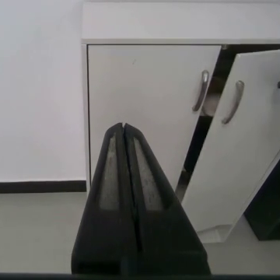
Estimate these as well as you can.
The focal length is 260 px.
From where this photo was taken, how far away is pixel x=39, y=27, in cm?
Its depth is about 58.4cm.
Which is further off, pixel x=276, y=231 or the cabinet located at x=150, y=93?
The farther one is pixel x=276, y=231.
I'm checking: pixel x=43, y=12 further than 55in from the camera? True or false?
False
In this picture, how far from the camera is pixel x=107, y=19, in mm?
Close to 456mm.
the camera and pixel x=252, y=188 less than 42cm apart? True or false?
False
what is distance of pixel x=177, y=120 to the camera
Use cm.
52.0cm, roughly.
